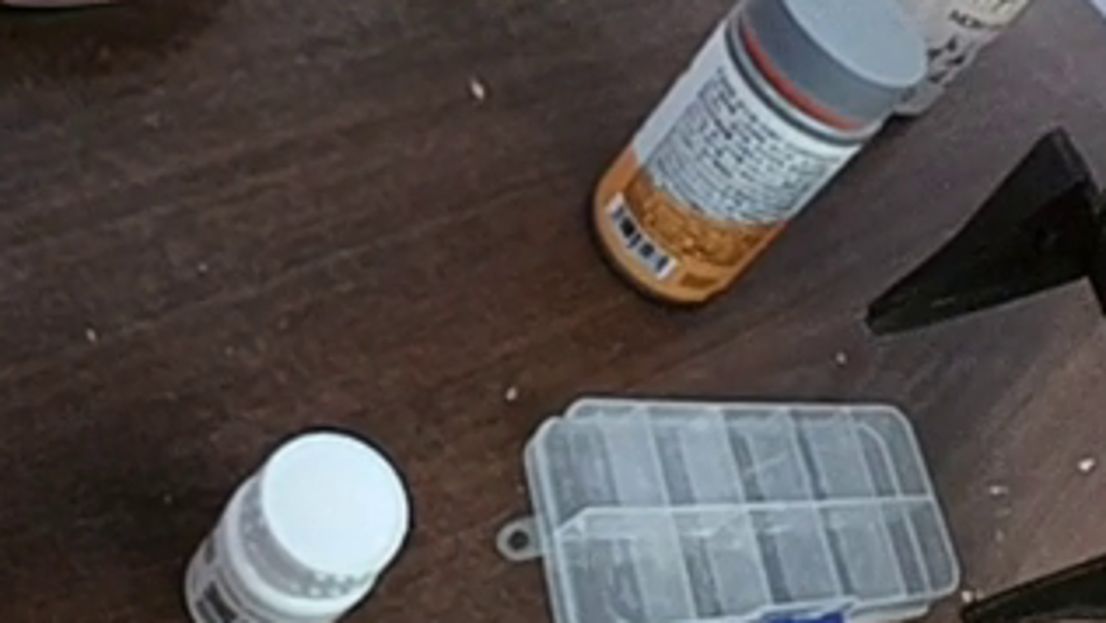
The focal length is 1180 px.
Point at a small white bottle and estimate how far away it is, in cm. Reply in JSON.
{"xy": [313, 530], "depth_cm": 20.7}
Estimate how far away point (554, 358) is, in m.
0.329
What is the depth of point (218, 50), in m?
0.357
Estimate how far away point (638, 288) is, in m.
0.355
